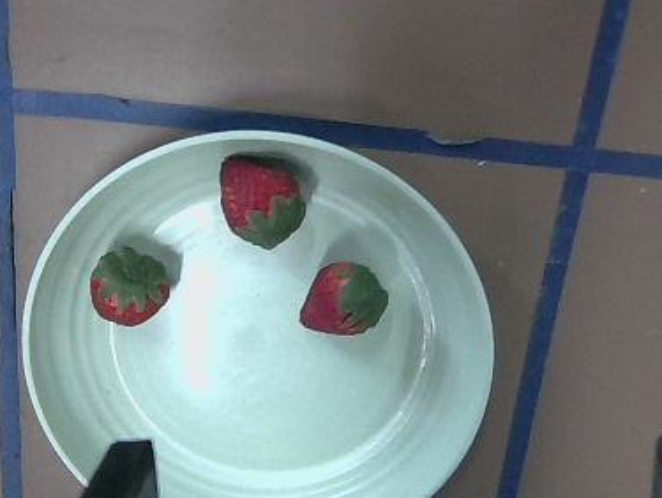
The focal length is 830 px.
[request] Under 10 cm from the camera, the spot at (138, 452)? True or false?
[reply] false
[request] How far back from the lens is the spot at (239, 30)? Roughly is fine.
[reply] 32 cm
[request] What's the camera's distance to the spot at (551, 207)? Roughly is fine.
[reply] 34 cm
